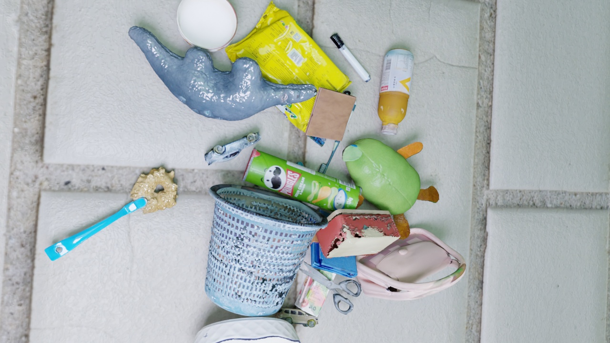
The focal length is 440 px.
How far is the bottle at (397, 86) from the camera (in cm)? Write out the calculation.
Endpoints: (399, 48), (388, 135)
Physical size ≈ 19.8 cm
Size in the image = √((399 - 388)² + (135 - 48)²) = 88 px
Depth = focal length × physical size / size in the image = 440 × 19.8 / 88 = 99.0 cm
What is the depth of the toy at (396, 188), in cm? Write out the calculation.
Endpoints: (342, 153), (409, 227)
Physical size ≈ 22.1 cm
Size in the image = √((409 - 342)² + (227 - 153)²) = 100 px
Depth = focal length × physical size / size in the image = 440 × 22.1 / 100 = 97.2 cm
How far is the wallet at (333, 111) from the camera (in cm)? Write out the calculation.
Endpoints: (338, 92), (324, 138)
Physical size ≈ 10.1 cm
Size in the image = √((338 - 324)² + (138 - 92)²) = 48 px
Depth = focal length × physical size / size in the image = 440 × 10.1 / 48 = 92.6 cm
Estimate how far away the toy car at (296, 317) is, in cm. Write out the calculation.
Endpoints: (279, 310), (315, 325)
Physical size ≈ 8.2 cm
Size in the image = √((315 - 279)² + (325 - 310)²) = 39 px
Depth = focal length × physical size / size in the image = 440 × 8.2 / 39 = 92.5 cm
